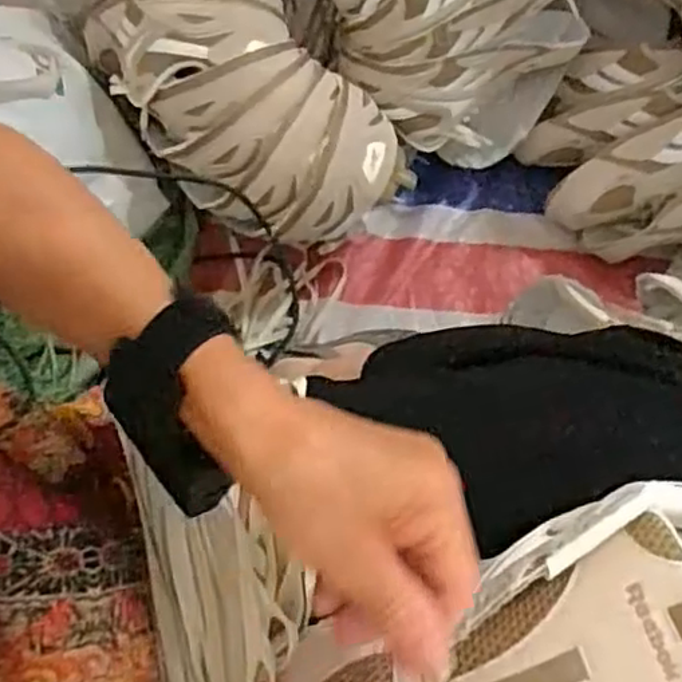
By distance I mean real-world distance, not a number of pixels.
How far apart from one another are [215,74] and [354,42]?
0.141 meters

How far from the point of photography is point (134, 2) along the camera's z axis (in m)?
0.659

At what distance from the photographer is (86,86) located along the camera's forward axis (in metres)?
0.713

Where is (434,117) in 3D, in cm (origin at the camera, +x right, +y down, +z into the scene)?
(8.9, -21.7, 71.6)

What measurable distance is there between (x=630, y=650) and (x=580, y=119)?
1.847ft

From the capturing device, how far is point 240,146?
2.159 ft

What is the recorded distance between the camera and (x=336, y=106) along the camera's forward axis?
66.8cm

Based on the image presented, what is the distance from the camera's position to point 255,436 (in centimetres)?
30.0

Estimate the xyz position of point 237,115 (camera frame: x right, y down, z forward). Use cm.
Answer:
(-8.8, -19.7, 65.3)

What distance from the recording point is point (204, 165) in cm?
66.7

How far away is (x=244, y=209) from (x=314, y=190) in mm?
66

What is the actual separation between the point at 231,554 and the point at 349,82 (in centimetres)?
46.1

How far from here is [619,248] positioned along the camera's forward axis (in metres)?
0.765

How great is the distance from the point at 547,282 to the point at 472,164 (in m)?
0.178

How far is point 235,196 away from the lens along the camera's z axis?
0.674 metres

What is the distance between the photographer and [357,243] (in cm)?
80.6

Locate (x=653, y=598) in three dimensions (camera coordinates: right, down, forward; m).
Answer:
(0.124, 0.095, 0.335)

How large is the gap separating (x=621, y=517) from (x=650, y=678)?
5.6cm
